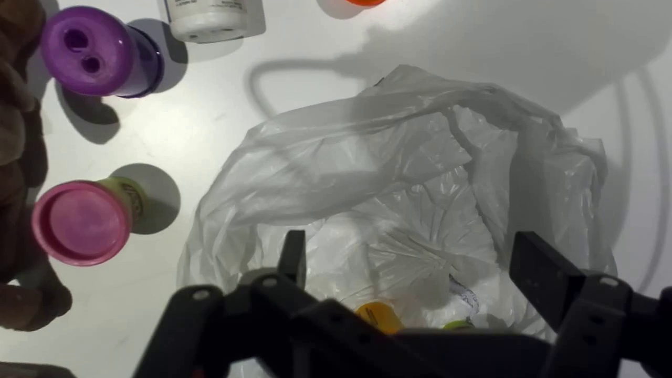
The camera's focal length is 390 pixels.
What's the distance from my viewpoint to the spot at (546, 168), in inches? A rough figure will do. 10
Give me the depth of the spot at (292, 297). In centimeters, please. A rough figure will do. 11
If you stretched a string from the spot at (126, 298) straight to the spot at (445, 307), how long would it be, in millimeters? 249
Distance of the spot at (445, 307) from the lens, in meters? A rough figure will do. 0.32
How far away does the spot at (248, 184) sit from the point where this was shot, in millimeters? 240
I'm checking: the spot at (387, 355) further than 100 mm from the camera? no
